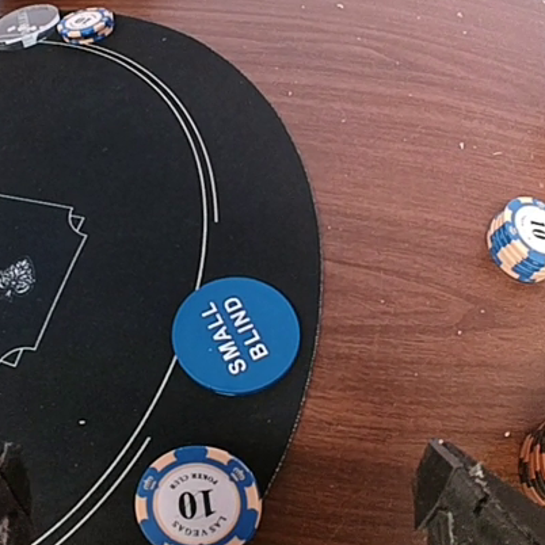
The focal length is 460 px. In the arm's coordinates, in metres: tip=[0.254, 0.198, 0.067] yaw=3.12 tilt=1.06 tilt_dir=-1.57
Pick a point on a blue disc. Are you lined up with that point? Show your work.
Blue disc: at (235, 335)
Spot straight below the gripper: (234, 496)
Gap right in the image ≈ 0.002 m
Gap up in the image ≈ 0.060 m
Image right, in the arm's axes = (cos(yaw), sin(yaw)) = (cos(3.12), sin(3.12)) = (-1.000, 0.022)
Image up, in the arm's axes = (-sin(yaw), cos(yaw)) = (-0.022, -1.000)
Move = gap right × image right + gap up × image up = 0.002 × (-1.000, 0.022) + 0.060 × (-0.022, -1.000) = (-0.003, -0.060) m
Target = tip + move = (0.254, 0.198) + (-0.003, -0.060) = (0.251, 0.138) m
Distance to move = √((-0.003)² + (-0.060)²) = 0.060 m
Lined up (within 0.02 m)? 0.060 ≥ 0.02, so no
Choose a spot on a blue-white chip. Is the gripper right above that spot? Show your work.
Blue-white chip: at (195, 498)
Spot straight below the gripper: (234, 496)
Gap right in the image ≈ -0.012 m
Gap up in the image ≈ 0.000 m
Image right, in the arm's axes = (cos(yaw), sin(yaw)) = (cos(3.12), sin(3.12)) = (-1.000, 0.022)
Image up, in the arm's axes = (-sin(yaw), cos(yaw)) = (-0.022, -1.000)
Move = gap right × image right + gap up × image up = -0.012 × (-1.000, 0.022) + 0.000 × (-0.022, -1.000) = (0.012, 0.000) m
Target = tip + move = (0.254, 0.198) + (0.012, 0.000) = (0.266, 0.198) m
Distance to move = √(0.012² + 0.000²) = 0.012 m
Lined up (within 0.02 m)? 0.012 < 0.02, so yes
